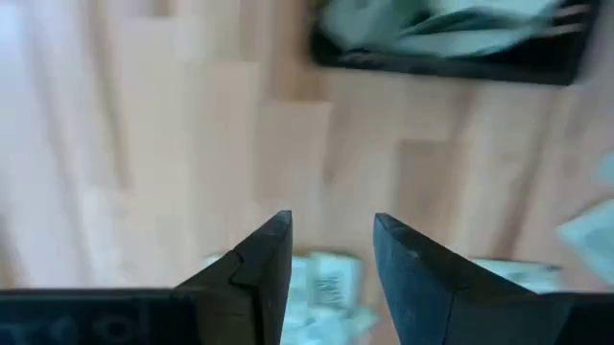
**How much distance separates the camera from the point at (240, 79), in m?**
~0.183 m

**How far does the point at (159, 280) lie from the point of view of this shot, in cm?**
~23.3 cm

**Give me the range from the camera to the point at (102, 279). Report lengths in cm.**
~23.8 cm

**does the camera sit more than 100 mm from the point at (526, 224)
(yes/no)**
yes

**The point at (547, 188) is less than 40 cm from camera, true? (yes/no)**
yes

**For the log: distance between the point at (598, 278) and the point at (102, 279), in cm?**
~34.6 cm

